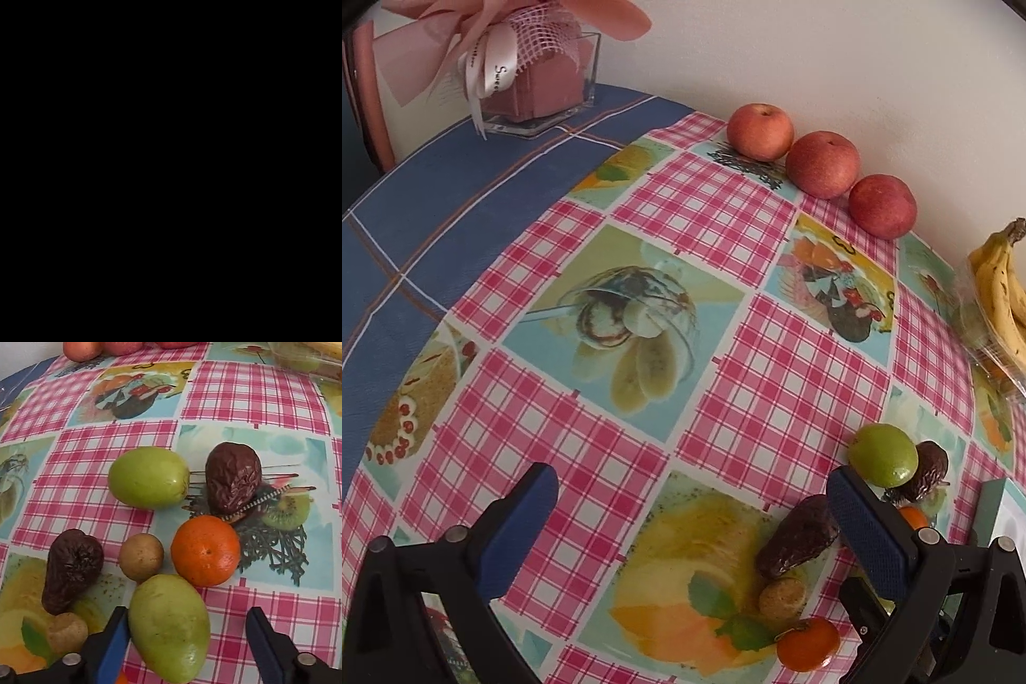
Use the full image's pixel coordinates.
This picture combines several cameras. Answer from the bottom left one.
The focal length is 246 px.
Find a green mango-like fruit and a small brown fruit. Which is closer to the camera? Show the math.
Green mango-like fruit: at (169, 628), depth ≈ 9.6 cm
Small brown fruit: at (142, 557), depth ≈ 12.5 cm
Compare the depths: 9.6 < 12.5
Answer: green mango-like fruit
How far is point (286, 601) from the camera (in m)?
0.127
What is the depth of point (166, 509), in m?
0.158
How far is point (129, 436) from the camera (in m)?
0.184
